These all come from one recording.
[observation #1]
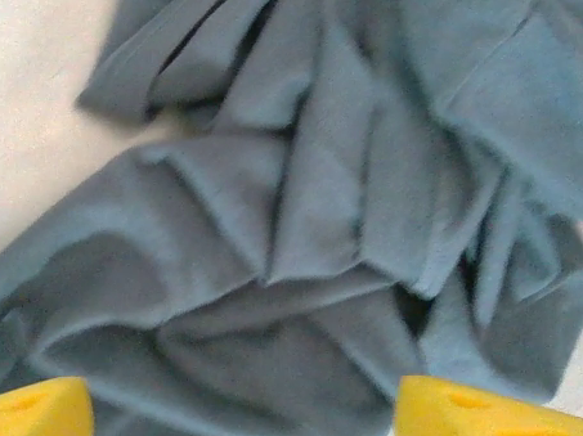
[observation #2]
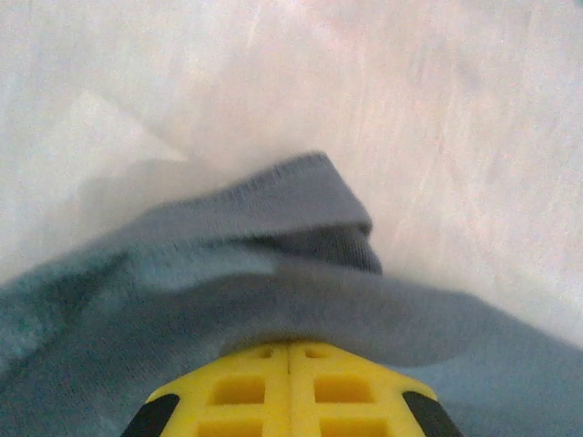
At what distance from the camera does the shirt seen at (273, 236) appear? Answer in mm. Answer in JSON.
{"value_mm": 95}
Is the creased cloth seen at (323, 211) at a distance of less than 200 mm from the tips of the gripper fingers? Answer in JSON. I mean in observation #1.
{"value": true}
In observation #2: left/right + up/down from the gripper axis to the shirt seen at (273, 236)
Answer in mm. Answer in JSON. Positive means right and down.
{"right_mm": -6, "down_mm": -26}
